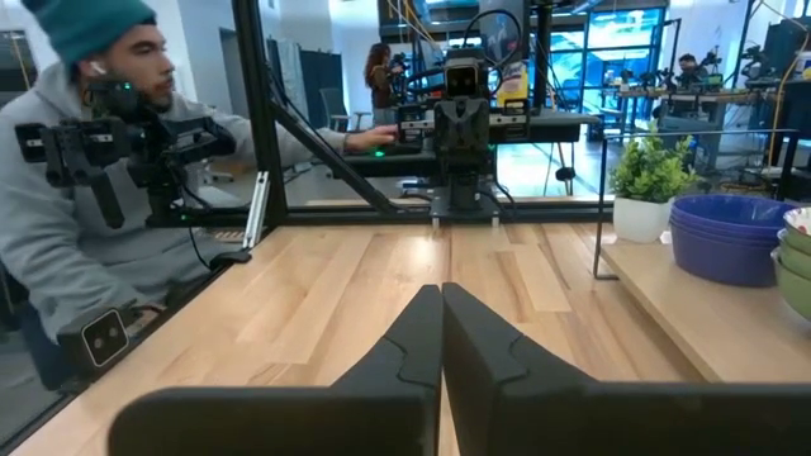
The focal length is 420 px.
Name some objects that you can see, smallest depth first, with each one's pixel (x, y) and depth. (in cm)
- green bowl: [801, 242]; 29.7 cm
- green bowl: [798, 262]; 30.0 cm
- green bowl: [795, 290]; 30.7 cm
- wooden shelf: [729, 333]; 33.0 cm
- purple bowl: [730, 238]; 39.2 cm
- purple bowl: [725, 234]; 39.4 cm
- purple bowl: [729, 264]; 40.4 cm
- purple bowl: [741, 214]; 44.5 cm
- potted green plant: [648, 176]; 58.0 cm

